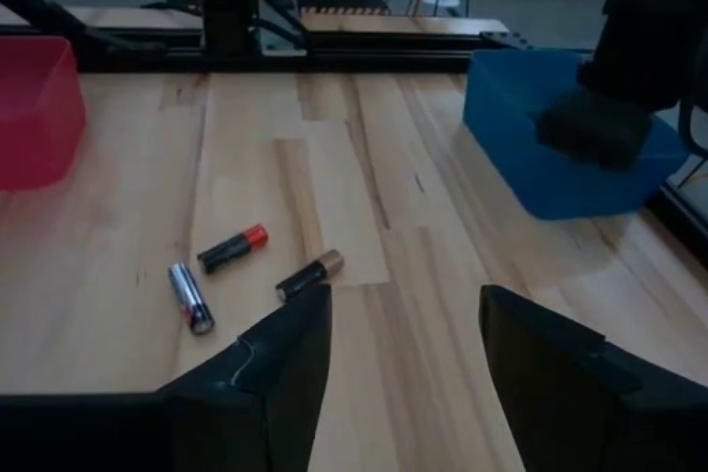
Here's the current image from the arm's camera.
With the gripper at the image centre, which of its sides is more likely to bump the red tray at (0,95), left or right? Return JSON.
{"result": "left"}

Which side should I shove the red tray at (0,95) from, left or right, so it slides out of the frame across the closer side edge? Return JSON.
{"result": "right"}

